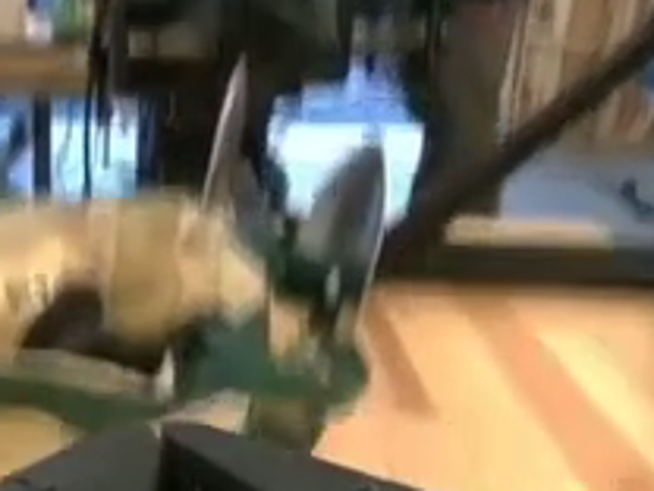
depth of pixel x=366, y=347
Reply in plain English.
The estimated depth of pixel x=366, y=347 from the camera is 26.0 inches.
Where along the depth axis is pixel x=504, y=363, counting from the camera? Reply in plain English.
Seen from the camera, pixel x=504, y=363 lies at a depth of 25.8 inches.
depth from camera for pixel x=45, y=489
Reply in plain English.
From where the picture was taken, pixel x=45, y=489 is about 3.1 inches away.
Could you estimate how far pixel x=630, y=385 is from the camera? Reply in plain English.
The camera depth at pixel x=630, y=385 is 25.3 inches.
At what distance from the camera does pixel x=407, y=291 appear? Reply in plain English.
Looking through the camera, pixel x=407, y=291 is about 30.3 inches away.
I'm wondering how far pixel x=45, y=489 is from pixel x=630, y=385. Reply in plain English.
The real-world distance between pixel x=630, y=385 and pixel x=45, y=489 is approximately 23.5 inches.
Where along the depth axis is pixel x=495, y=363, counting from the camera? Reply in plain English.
Pixel x=495, y=363 is at a depth of 25.7 inches.
